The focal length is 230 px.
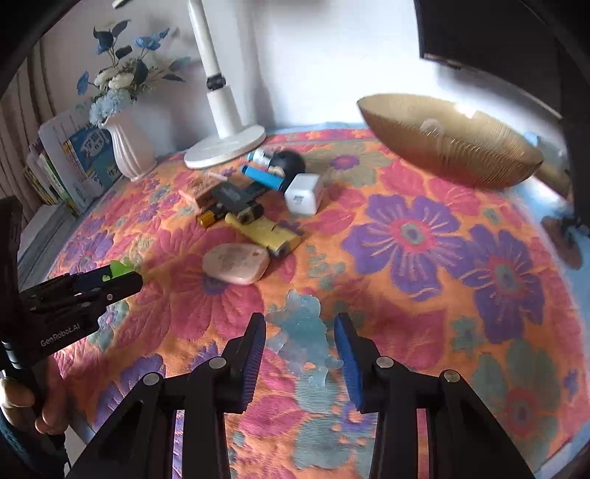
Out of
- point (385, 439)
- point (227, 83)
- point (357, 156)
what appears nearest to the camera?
point (385, 439)

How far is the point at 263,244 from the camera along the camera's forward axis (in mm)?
173

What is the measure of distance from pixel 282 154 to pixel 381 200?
0.364ft

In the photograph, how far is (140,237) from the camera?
0.746 feet

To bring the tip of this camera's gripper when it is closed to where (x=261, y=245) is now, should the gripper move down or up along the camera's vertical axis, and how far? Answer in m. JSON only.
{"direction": "up", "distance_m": 0.048}

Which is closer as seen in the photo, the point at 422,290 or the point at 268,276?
the point at 422,290

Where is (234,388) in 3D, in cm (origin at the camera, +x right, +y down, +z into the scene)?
(-2.2, 4.4, 6.7)

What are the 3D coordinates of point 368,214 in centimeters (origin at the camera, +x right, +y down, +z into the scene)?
(6.2, -4.0, 18.9)

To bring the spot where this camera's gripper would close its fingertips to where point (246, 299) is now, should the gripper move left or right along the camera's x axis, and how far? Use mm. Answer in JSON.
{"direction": "left", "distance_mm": 36}

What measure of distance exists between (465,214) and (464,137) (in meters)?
0.228

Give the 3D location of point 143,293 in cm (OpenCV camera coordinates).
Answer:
(-13.7, 2.9, 16.8)

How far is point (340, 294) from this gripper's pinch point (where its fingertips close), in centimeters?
3.4

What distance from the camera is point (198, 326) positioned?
142 millimetres

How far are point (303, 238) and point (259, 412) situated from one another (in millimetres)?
131

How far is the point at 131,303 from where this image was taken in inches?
6.42

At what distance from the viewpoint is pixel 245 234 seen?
0.617 feet

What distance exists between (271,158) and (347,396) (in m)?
0.225

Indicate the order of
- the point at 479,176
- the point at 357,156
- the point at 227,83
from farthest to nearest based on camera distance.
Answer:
1. the point at 227,83
2. the point at 357,156
3. the point at 479,176

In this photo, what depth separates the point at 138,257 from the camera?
0.671 feet

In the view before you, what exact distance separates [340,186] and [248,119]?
0.339 meters

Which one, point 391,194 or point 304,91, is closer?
point 391,194

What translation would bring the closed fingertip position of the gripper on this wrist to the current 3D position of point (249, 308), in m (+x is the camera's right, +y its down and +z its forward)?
(-0.033, -0.005, 0.018)

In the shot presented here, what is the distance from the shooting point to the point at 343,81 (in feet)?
1.093

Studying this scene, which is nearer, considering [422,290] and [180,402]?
[180,402]

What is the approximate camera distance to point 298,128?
0.361 m

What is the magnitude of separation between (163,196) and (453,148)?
0.361 meters

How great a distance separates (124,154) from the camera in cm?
32.6
